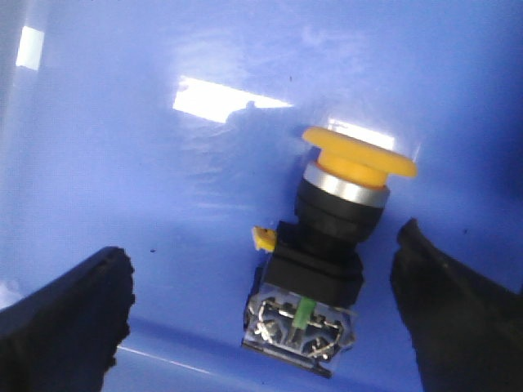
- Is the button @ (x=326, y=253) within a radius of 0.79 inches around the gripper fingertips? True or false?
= False.
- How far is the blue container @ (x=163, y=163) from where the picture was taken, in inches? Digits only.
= 6.3
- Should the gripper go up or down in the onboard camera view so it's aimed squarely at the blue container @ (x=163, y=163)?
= up
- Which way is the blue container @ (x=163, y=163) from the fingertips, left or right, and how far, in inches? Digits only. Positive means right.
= -1.5
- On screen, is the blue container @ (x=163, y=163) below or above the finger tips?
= Above.
